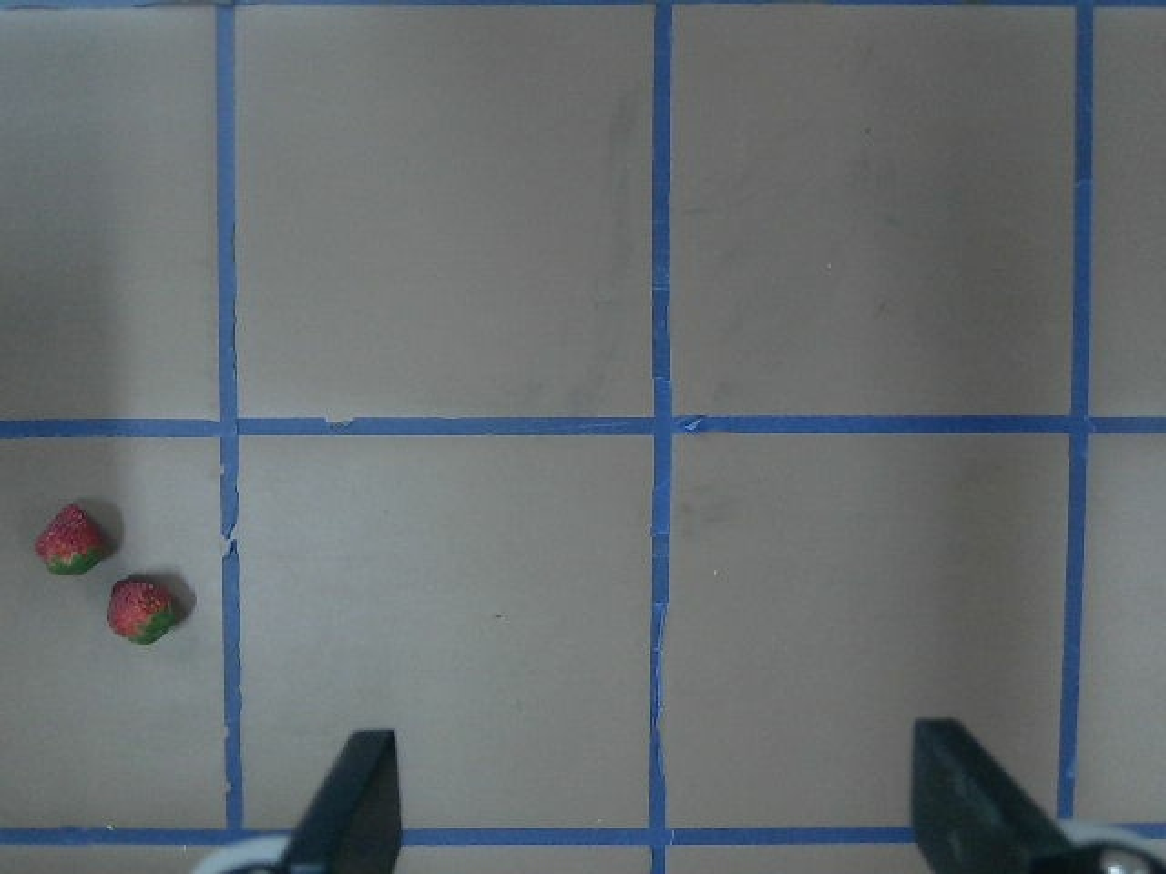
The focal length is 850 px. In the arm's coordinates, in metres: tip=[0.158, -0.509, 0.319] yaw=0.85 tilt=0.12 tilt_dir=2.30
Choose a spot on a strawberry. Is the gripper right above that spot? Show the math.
Strawberry: pixel (70, 545)
Going straight down, the gripper lands at: (606, 551)
Gap right in the image ≈ -0.287 m
Gap up in the image ≈ 0.011 m
Image right, in the arm's axes = (cos(yaw), sin(yaw)) = (cos(0.85), sin(0.85)) = (0.660, 0.751)
Image up, in the arm's axes = (-sin(yaw), cos(yaw)) = (-0.751, 0.660)
Move = gap right × image right + gap up × image up = -0.287 × (0.660, 0.751) + 0.011 × (-0.751, 0.660) = (-0.198, -0.208) m
New position = tip + move = (0.158, -0.509) + (-0.198, -0.208) = (-0.040, -0.717) m
Distance to move = √((-0.198)² + (-0.208)²) = 0.287 m
Lined up (within 0.02 m)? 0.287 ≥ 0.02, so no
